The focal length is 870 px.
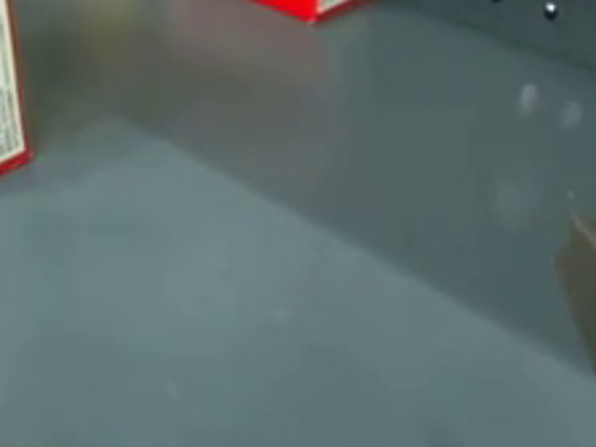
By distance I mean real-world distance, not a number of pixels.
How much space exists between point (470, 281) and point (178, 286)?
0.305 feet

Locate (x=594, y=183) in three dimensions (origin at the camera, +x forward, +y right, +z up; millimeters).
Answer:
(335, 106, 14)

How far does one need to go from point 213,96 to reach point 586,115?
0.492 feet

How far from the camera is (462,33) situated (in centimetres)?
41.8

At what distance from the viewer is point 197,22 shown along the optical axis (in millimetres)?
411

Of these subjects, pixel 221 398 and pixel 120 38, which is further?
pixel 120 38

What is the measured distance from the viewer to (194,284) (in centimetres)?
27.4

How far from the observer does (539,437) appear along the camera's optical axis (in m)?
0.24

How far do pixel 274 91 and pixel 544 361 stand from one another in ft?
0.53

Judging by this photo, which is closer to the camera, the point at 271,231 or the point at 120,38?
the point at 271,231

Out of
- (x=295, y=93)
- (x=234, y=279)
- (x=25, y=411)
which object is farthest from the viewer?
(x=295, y=93)

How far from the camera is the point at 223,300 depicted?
0.885 feet

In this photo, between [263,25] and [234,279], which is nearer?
[234,279]

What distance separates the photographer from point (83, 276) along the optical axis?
27.1 centimetres

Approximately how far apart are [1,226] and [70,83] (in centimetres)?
9.6

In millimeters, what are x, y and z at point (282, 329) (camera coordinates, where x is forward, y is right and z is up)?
(263, -5, -32)

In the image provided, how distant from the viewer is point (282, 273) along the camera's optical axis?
0.28 metres

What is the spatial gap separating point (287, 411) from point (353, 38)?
0.716ft

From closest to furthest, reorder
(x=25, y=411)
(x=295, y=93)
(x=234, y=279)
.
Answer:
(x=25, y=411)
(x=234, y=279)
(x=295, y=93)

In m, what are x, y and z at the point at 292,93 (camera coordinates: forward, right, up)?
(0.367, -0.003, 0.053)

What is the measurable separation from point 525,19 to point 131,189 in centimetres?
20.6

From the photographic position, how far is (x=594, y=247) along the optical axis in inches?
4.71

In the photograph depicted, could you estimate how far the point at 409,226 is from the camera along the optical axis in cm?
30.7
